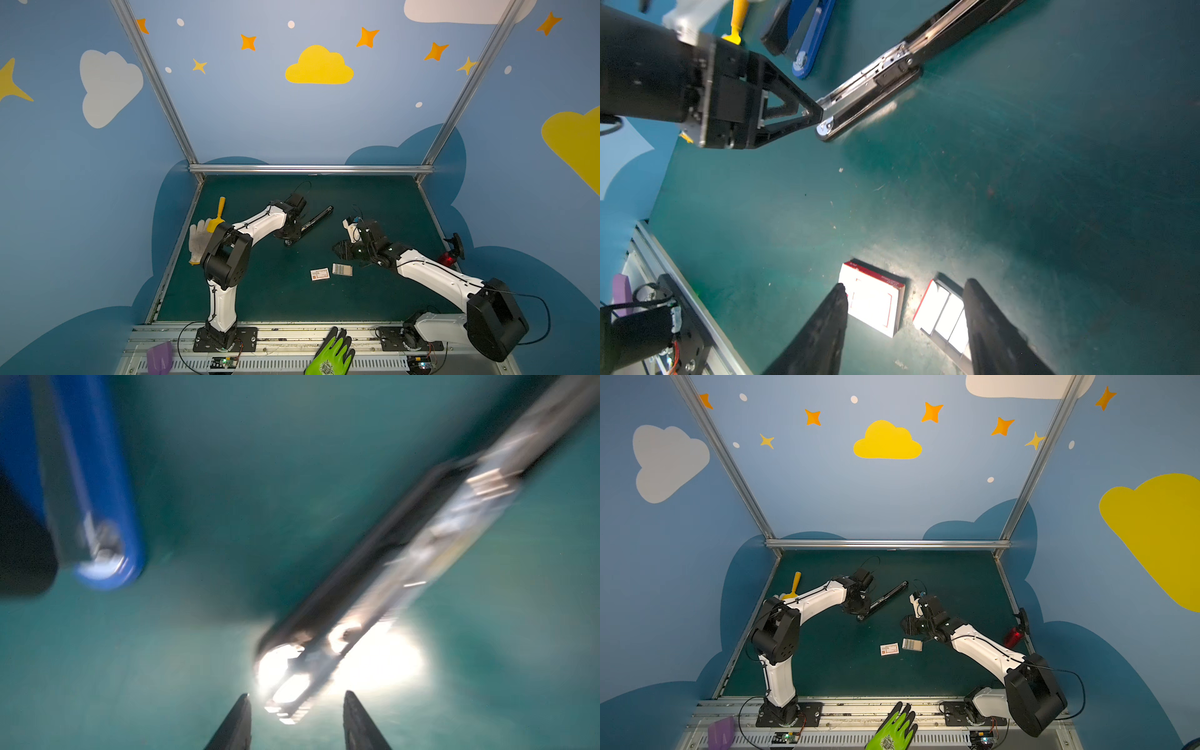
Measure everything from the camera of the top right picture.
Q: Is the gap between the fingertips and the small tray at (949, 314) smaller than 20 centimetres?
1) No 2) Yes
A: 2
